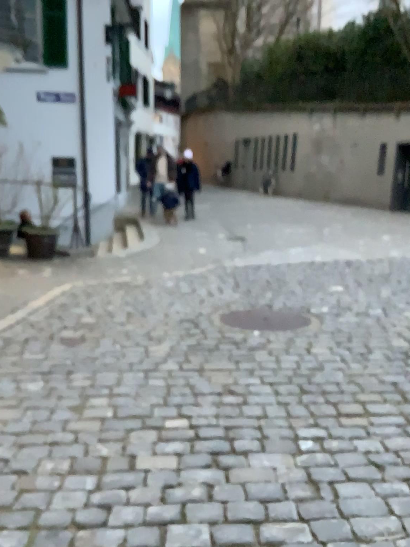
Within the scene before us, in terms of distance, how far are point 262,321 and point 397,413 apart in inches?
75.2

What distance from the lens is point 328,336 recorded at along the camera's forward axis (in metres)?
4.28

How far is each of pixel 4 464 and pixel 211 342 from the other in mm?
1930

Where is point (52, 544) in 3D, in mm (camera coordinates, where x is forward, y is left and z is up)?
(1933, 516, -915)

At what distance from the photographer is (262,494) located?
87.5 inches

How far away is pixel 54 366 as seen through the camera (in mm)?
3644

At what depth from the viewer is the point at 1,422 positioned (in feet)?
9.32

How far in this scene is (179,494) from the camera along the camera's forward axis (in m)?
2.22

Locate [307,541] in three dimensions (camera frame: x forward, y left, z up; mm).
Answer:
(1934, -349, -916)

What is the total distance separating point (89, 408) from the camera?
3001mm

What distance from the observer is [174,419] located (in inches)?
114

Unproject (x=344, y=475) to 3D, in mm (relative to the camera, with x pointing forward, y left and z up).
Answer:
(2344, -577, -835)

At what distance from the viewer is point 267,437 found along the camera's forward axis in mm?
2690

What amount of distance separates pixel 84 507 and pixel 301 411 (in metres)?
1.28

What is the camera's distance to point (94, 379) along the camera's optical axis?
340 centimetres
